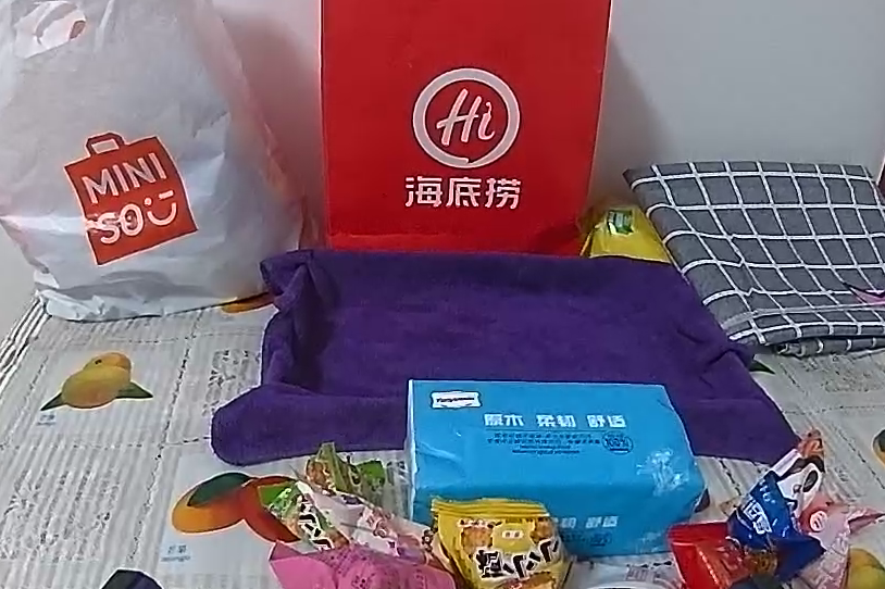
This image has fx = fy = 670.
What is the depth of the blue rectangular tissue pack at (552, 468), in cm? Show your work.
Real span ≈ 15.3 cm
Opposite edges: (408, 466), (699, 472)
Span in the image = sqrt((699 - 408)^2 + (472 - 466)^2) = 291 px
Depth = focal length * real span / span in the image = 670 * 15.3 / 291 = 35.2 cm
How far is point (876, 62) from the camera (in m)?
0.600
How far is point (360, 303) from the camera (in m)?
0.550
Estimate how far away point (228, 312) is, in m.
0.539
